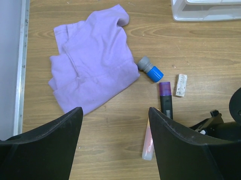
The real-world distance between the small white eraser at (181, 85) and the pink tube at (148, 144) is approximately 16 centimeters.
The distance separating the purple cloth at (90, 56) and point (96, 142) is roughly 20 centimeters.
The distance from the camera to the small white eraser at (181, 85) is 35 centimeters.
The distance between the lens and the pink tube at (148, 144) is 33 centimeters.
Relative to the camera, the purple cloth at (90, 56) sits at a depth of 33 centimeters.
